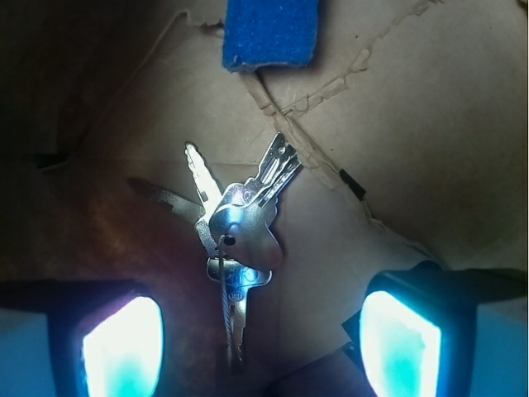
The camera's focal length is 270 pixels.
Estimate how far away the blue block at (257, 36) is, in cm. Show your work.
Physical size: about 3.0 cm
Edge pixels: (224, 36), (316, 36)
Size in pixels = 316 - 224 = 92 px
Depth = focal length * physical size / size in pixels = 270 * 3.0 / 92 = 8.8 cm
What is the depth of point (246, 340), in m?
0.128
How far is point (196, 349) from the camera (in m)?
0.129
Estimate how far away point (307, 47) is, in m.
0.085
